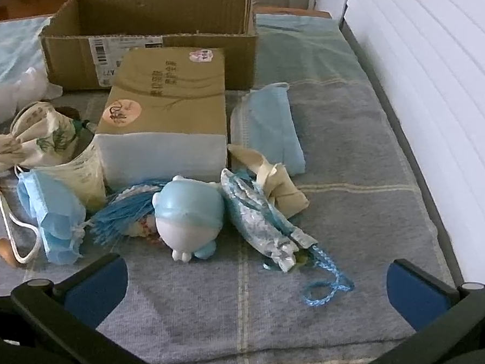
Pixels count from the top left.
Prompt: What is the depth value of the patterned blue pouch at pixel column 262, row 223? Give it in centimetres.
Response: It's about 24.7 centimetres away.

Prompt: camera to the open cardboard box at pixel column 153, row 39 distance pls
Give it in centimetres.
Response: It's about 36.6 centimetres away.

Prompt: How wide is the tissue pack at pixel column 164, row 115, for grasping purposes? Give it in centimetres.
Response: The tissue pack at pixel column 164, row 115: about 9.4 centimetres.

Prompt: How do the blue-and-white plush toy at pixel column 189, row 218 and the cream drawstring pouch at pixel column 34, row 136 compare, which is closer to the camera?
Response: Pretty sure it's the blue-and-white plush toy.

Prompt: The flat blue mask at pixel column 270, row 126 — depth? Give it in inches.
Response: About 13.1 inches.

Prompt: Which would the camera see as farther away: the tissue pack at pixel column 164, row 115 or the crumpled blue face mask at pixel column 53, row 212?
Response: My answer is the tissue pack.

